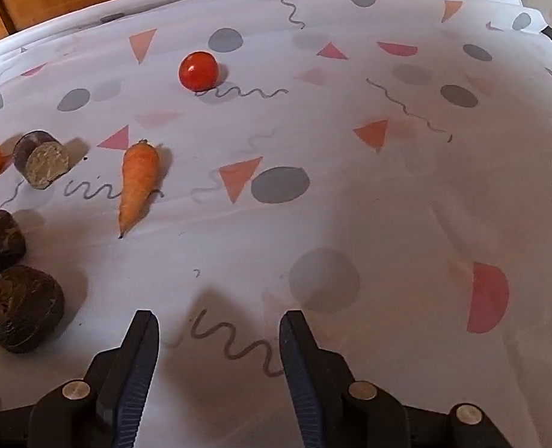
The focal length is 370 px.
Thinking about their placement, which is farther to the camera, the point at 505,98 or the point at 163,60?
the point at 163,60

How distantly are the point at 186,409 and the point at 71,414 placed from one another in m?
0.067

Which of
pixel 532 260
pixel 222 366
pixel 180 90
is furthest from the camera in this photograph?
pixel 180 90

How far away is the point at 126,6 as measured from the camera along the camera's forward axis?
1.201ft

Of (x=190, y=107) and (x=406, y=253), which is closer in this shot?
(x=406, y=253)

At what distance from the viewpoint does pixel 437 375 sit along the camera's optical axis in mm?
128

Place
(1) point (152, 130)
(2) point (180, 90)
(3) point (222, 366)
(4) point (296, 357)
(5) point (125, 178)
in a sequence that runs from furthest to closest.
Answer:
(2) point (180, 90), (1) point (152, 130), (5) point (125, 178), (3) point (222, 366), (4) point (296, 357)

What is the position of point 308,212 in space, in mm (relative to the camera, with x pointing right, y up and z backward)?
(16, 5, -182)

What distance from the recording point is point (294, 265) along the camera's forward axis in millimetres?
164

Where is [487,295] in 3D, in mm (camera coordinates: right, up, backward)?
(98, -32, -147)

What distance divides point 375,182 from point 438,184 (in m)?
0.037

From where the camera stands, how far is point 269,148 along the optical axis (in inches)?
8.47

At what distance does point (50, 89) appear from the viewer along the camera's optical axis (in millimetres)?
276

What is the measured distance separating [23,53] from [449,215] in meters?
0.464

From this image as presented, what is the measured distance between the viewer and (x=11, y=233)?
160 mm

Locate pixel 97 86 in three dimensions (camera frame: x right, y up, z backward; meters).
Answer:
(-0.151, 0.121, -0.278)

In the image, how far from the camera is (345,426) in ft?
0.248

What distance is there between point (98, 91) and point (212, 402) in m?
0.266

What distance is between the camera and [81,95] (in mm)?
272

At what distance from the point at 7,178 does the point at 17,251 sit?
8.9 cm

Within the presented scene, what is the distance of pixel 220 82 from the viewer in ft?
0.879

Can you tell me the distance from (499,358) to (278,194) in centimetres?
13.4

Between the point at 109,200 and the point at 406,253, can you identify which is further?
the point at 109,200
